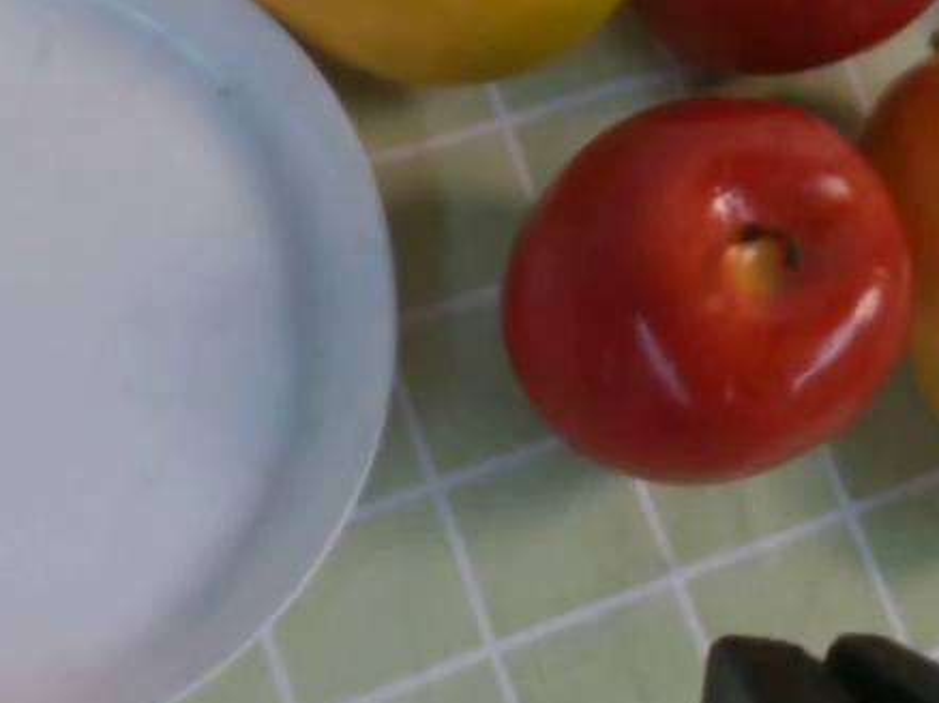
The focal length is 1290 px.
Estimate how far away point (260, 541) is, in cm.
27.8
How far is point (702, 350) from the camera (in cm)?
24.0
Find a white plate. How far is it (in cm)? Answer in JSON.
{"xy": [16, 292], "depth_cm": 28.5}
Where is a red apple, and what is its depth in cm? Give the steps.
Pixel: (706, 288)
Opposite edges: (504, 290), (910, 290)
Size in pixels = 910 - 504 = 406 px
Real size ~ 7.7 cm
Depth = focal length * real size / size in pixels = 1290 * 7.7 / 406 = 24.5 cm
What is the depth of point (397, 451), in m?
0.292
